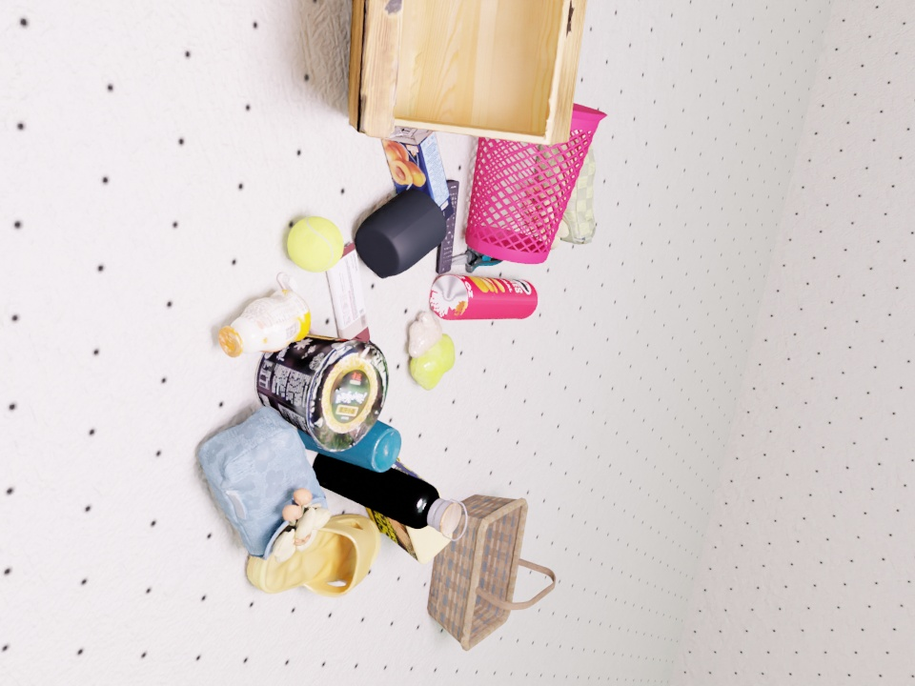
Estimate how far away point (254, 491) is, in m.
0.969
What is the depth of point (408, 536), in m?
1.241
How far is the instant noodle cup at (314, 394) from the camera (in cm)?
104.7
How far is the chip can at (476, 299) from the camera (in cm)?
136.2
